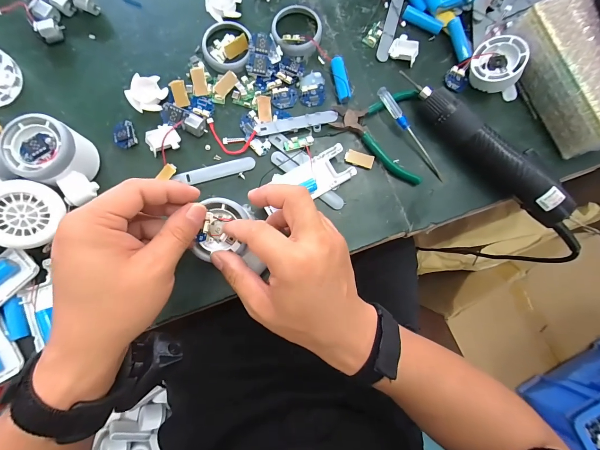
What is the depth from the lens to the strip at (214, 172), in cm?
31.3
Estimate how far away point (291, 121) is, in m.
0.32
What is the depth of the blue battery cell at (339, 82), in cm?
33.0
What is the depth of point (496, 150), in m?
0.30
